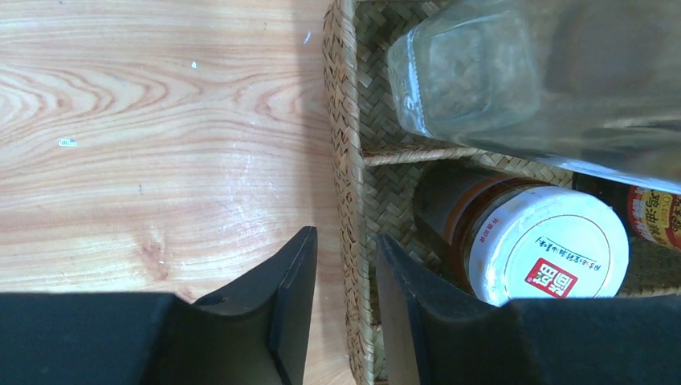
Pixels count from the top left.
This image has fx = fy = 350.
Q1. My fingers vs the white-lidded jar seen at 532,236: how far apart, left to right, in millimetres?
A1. right: 70

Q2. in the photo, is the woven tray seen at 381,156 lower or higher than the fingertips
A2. higher

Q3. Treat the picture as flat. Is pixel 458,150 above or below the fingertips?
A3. above

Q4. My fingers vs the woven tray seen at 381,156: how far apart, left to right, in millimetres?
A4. right: 15

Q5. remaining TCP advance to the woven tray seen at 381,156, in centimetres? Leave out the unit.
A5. 2.9

